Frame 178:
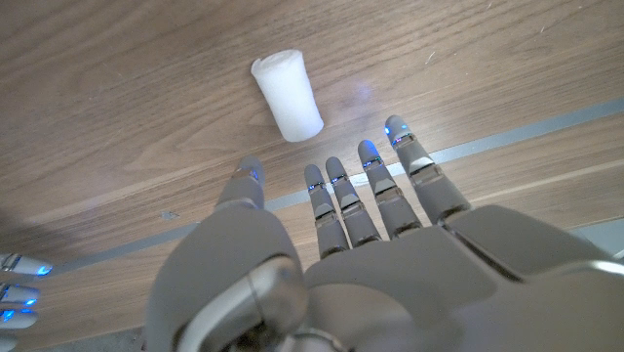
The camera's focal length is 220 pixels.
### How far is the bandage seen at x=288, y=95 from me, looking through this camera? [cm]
14.3 centimeters

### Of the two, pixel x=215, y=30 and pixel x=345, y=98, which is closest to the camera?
Pixel x=215, y=30

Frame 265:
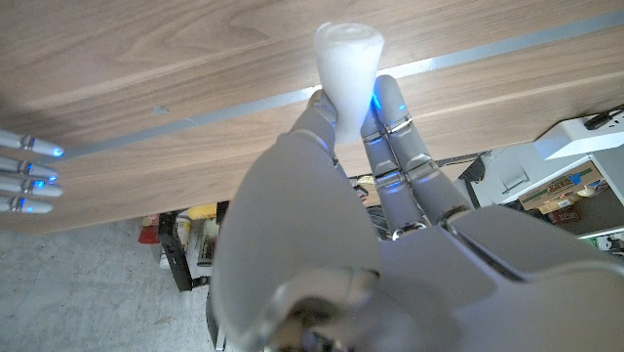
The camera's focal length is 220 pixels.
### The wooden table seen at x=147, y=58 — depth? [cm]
23.1 centimeters

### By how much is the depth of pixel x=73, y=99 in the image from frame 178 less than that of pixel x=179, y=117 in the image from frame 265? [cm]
14.5 centimeters

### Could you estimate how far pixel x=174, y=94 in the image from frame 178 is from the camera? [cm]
16.3 centimeters

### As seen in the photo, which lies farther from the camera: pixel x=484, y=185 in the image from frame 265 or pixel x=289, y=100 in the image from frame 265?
Pixel x=484, y=185 in the image from frame 265

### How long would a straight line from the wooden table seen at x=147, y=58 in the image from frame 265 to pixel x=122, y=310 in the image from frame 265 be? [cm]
93.7 centimeters

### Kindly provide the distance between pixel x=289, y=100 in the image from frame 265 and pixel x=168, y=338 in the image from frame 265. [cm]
115.3 centimeters

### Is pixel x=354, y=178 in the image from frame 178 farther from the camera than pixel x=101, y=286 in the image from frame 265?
Nope

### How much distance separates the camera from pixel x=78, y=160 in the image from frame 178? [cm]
19.2 centimeters

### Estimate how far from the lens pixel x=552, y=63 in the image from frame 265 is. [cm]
30.3 centimeters

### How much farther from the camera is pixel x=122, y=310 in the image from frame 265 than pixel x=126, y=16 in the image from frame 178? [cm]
66.0 centimeters

